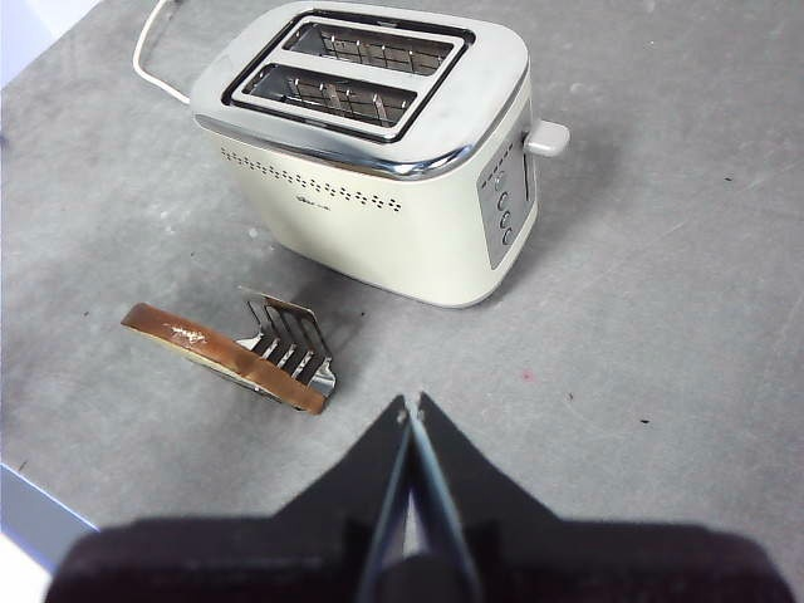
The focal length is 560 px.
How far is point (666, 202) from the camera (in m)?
0.505
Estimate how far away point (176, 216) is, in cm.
63.7
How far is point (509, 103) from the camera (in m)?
0.365
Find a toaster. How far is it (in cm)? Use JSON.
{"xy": [378, 132], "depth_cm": 36.1}
